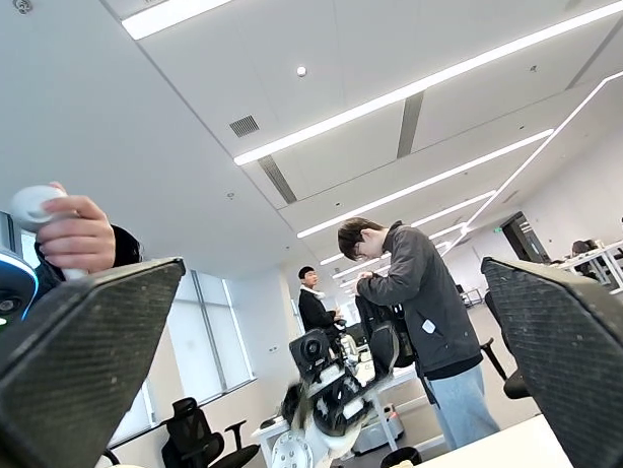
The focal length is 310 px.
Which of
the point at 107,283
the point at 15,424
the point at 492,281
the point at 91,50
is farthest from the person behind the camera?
the point at 91,50

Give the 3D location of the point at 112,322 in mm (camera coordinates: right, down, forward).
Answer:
(-41, 18, 66)

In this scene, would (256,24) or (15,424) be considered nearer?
(15,424)

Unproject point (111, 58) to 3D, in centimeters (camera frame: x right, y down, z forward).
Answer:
(-98.6, -86.2, 161.3)

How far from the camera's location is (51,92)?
1669mm

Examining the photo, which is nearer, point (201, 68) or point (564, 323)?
point (564, 323)

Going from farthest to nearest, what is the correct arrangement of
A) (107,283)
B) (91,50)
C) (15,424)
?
(91,50), (107,283), (15,424)

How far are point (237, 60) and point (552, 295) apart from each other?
6.751 ft

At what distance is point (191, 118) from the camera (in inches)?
79.90

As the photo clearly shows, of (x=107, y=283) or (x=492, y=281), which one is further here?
(x=492, y=281)

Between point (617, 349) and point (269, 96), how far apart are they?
7.387ft

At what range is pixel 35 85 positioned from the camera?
1.617 meters

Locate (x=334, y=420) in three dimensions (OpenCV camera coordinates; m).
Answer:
(0.027, 0.220, 0.351)

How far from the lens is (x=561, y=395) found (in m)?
0.061

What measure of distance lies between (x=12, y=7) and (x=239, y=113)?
3.650 feet

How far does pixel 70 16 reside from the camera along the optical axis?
4.671 ft

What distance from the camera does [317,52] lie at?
190.6 centimetres

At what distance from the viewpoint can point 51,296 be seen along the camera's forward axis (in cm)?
6.0

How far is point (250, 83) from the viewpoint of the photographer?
1956 mm

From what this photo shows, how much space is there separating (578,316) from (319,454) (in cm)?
38.4

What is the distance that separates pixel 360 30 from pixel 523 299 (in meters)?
2.176

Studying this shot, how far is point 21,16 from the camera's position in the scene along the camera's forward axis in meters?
1.364

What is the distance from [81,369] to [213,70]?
2059mm
